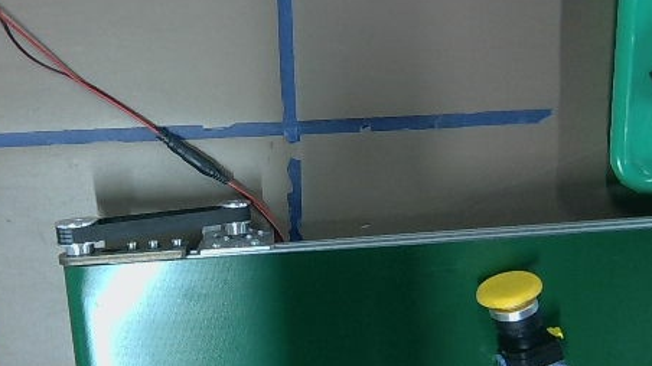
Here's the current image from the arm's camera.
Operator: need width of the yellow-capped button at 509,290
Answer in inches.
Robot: 1.0 in.
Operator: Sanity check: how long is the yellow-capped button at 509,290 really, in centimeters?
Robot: 3.8 cm.
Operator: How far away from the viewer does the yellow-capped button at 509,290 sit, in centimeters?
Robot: 41.4 cm.
